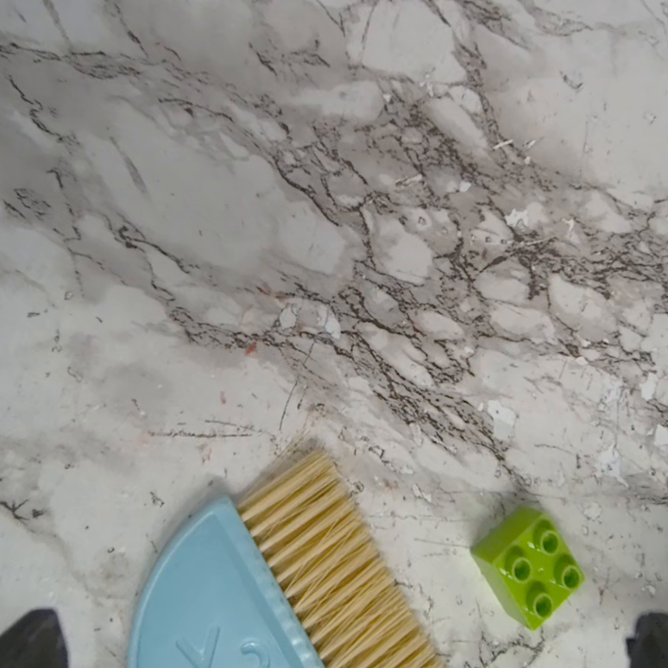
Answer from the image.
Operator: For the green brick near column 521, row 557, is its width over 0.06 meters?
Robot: nope
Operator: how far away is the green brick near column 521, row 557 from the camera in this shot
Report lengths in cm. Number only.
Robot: 23.2
